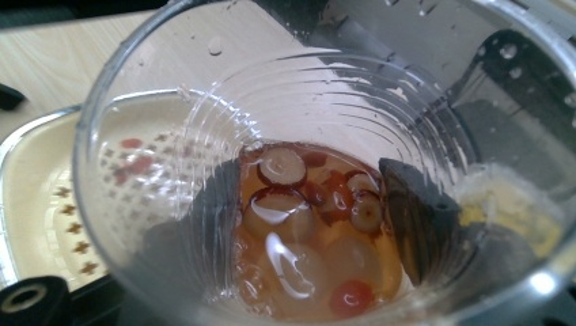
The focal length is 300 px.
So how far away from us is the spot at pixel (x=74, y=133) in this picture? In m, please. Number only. 0.327
